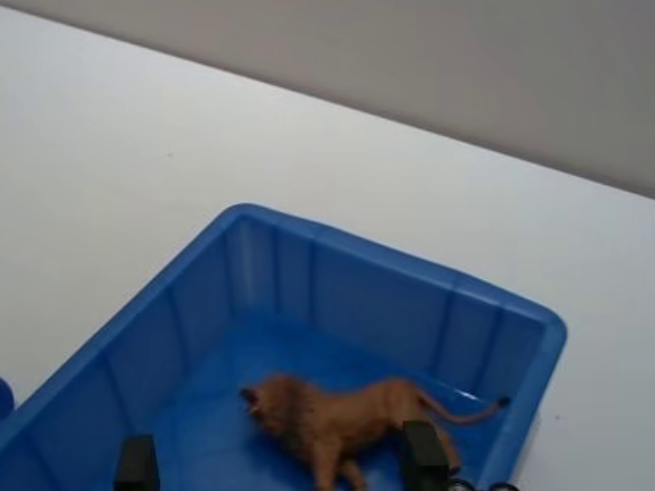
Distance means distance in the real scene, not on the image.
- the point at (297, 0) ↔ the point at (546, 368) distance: 0.393 metres
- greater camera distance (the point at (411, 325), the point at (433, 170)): The point at (433, 170)
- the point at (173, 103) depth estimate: 0.568 metres
